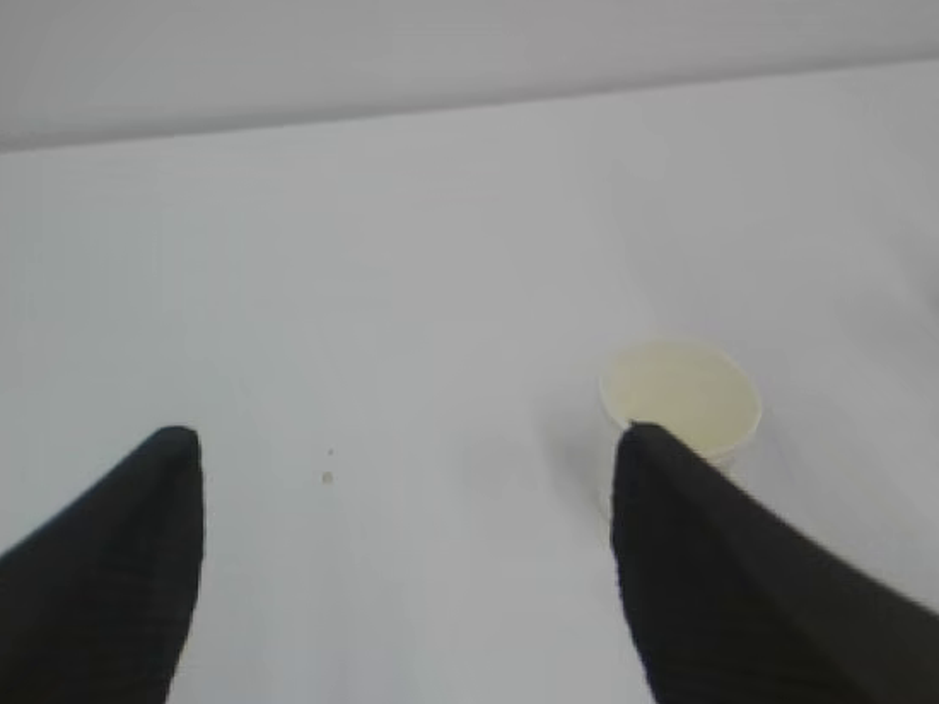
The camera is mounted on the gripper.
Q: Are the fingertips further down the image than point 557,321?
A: yes
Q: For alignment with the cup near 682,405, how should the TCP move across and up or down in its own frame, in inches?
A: 5.7 inches right, then 5.8 inches down
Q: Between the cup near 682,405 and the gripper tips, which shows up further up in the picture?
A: the cup near 682,405
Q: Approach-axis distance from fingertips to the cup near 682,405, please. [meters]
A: roughly 0.280 meters
